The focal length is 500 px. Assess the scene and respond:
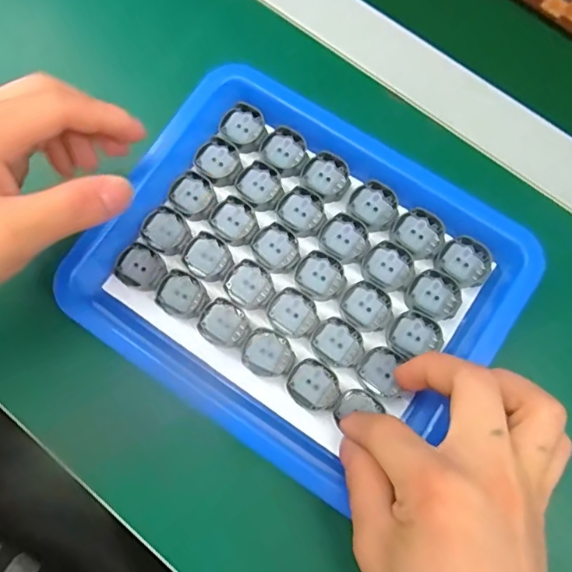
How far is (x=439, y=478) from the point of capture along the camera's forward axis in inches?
7.25

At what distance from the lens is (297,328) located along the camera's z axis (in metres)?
0.276

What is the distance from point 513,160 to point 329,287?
0.455 feet

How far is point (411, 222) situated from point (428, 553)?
0.562ft

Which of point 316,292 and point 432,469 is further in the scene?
point 316,292

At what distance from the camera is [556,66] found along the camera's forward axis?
124.3cm

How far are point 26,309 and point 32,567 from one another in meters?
0.153

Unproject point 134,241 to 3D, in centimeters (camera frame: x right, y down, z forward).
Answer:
(-8.8, -2.6, 28.9)

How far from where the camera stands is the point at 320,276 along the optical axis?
28.2 cm

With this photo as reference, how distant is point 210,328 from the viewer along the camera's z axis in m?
0.277

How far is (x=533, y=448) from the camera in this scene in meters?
0.201

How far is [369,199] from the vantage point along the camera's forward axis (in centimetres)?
28.7

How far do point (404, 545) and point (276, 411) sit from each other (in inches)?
4.17

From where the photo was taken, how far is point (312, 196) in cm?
29.0

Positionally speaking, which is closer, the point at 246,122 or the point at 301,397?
the point at 301,397

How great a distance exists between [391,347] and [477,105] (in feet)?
0.531

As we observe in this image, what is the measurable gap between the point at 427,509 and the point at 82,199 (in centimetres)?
18.9

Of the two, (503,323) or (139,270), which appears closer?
(503,323)

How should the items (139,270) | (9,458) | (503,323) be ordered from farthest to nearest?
(9,458) > (139,270) > (503,323)

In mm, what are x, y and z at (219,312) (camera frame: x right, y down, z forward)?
(-38, 15, 280)

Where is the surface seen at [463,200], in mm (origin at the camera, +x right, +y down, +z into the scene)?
(97, -47, 272)

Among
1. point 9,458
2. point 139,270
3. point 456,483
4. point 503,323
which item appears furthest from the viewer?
point 9,458

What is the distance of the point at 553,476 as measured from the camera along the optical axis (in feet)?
0.691
